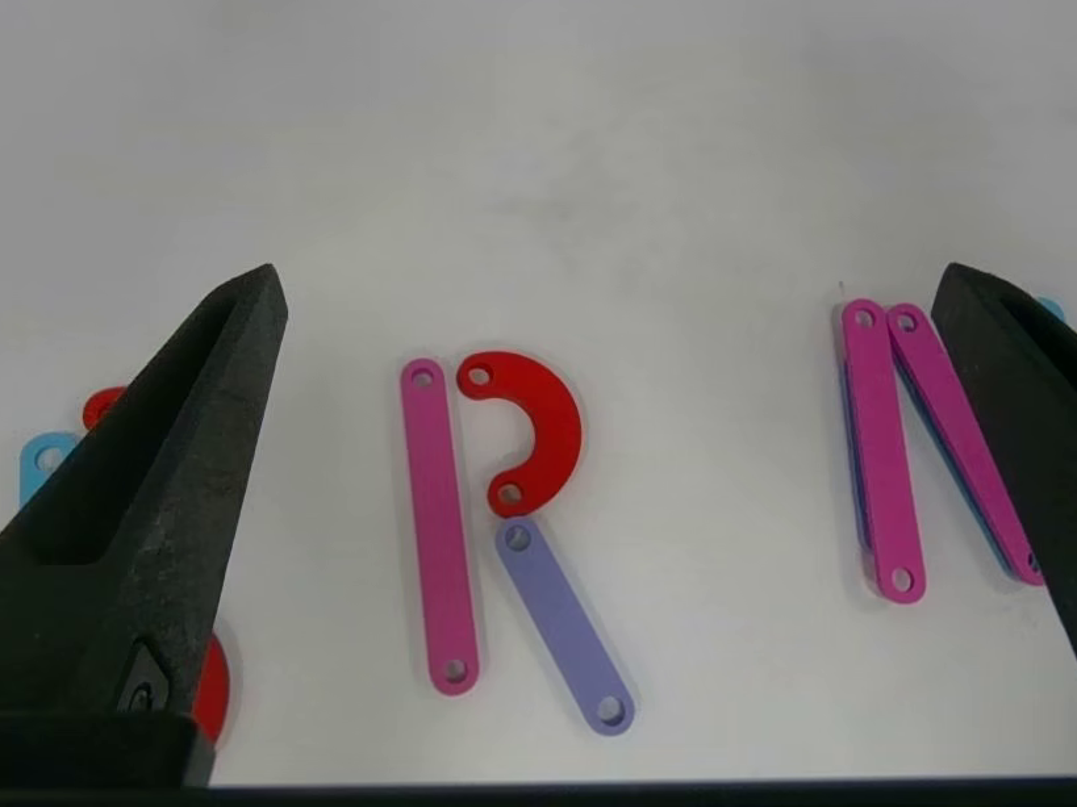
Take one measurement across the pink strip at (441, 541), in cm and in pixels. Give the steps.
True size ~ 13.0 cm
Endpoints: (422, 357), (457, 696)
Size in the image = sqrt((457 - 422)**2 + (696 - 357)**2) = 341 px
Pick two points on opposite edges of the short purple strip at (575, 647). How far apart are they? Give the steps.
True size ~ 8.8 cm
Endpoints: (506, 520), (622, 732)
Size in the image = sqrt((622 - 506)**2 + (732 - 520)**2) = 242 px
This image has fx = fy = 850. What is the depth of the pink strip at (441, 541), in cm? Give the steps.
Distance from the camera = focal length * true size / size in the image = 850 * 13.0 / 341 = 32.4 cm
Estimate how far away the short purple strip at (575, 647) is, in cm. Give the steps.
Distance from the camera = focal length * true size / size in the image = 850 * 8.8 / 242 = 30.9 cm
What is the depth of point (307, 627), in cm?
31.2
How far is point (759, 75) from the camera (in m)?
0.441
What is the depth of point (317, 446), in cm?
33.9
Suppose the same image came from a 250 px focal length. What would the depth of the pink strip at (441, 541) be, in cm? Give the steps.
Distance from the camera = focal length * true size / size in the image = 250 * 13.0 / 341 = 9.5 cm
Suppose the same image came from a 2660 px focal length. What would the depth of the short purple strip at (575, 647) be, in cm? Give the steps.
Distance from the camera = focal length * true size / size in the image = 2660 * 8.8 / 242 = 96.7 cm
